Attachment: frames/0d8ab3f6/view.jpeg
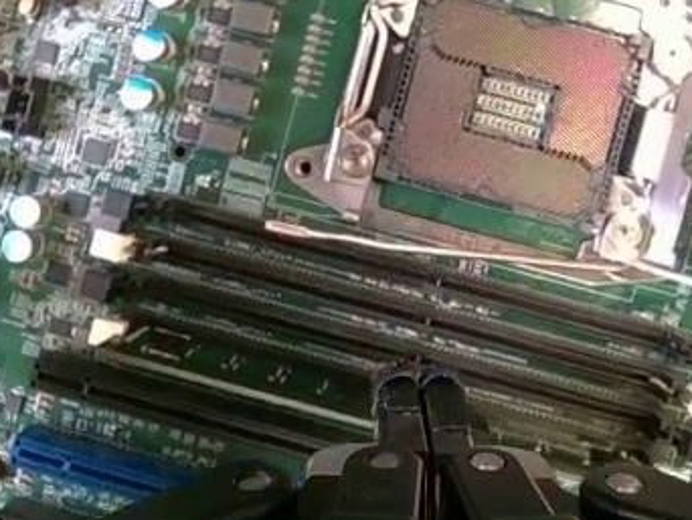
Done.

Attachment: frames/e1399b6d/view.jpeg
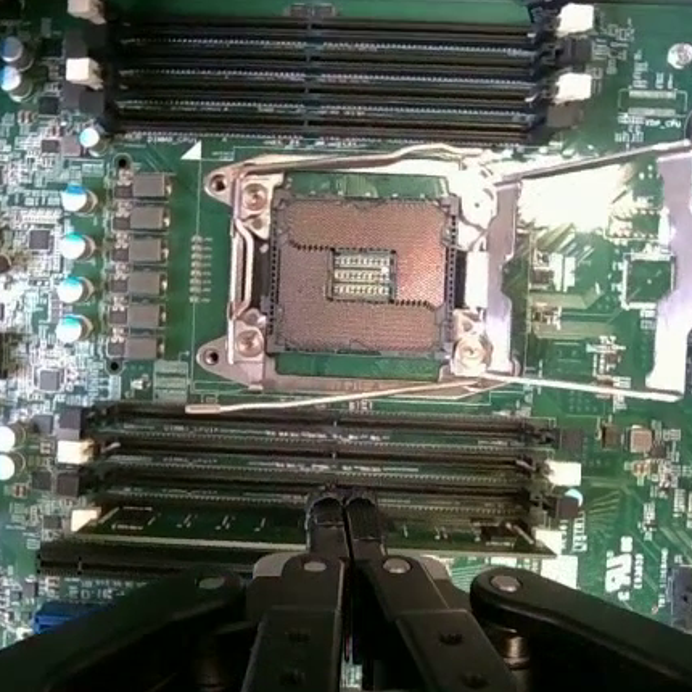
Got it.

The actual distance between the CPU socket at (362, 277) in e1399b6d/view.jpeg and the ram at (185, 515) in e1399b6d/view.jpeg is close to 9 centimeters.
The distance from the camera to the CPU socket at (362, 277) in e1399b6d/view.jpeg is 20 centimeters.
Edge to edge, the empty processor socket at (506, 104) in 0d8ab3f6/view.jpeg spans 6 centimeters.
